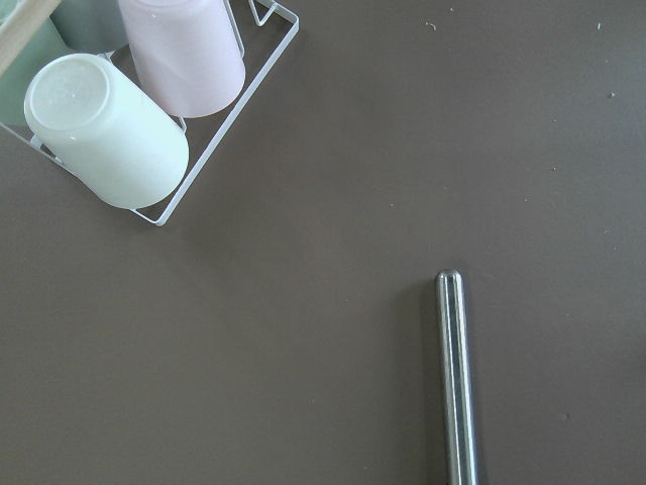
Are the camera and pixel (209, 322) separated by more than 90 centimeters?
No.
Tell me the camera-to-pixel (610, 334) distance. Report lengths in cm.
Approx. 41.7 centimeters.
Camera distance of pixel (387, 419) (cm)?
Approx. 39.7 centimeters.
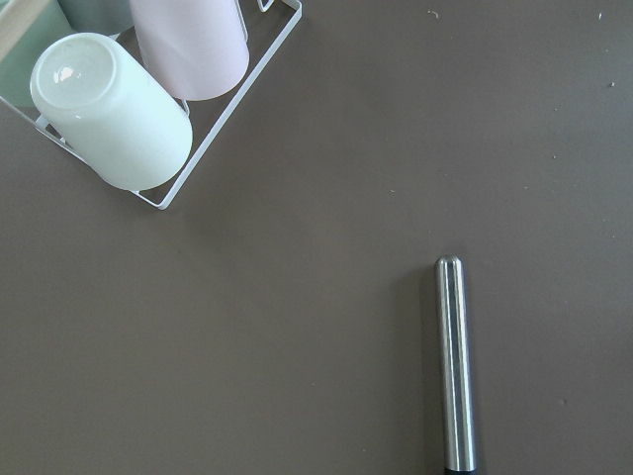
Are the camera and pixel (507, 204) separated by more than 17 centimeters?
Yes.
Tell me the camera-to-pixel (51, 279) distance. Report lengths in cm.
Approx. 39.3 centimeters.
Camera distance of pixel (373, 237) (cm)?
Approx. 41.2 centimeters.
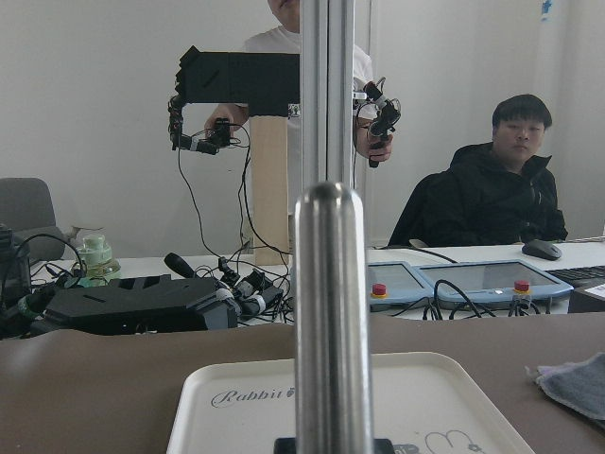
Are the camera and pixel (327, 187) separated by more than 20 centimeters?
No.
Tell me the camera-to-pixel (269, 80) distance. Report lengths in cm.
Approx. 108.3 centimeters.
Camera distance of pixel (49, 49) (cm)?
Approx. 219.4 centimeters.
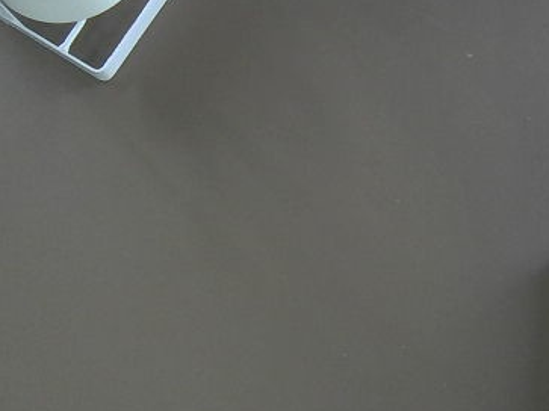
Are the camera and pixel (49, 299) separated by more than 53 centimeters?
No.
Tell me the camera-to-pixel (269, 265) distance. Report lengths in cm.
Approx. 38.1 centimeters.
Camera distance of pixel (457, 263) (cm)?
Approx. 37.5 centimeters.
